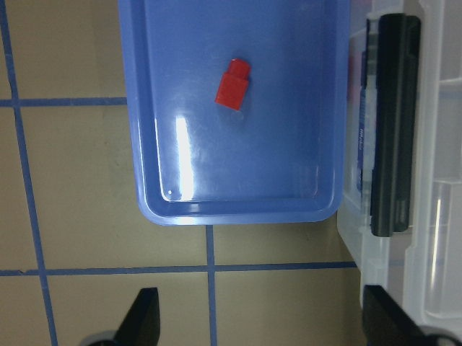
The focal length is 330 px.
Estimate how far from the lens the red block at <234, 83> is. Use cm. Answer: 39.6
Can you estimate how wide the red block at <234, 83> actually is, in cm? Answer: 3.1
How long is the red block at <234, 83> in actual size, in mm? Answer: 58
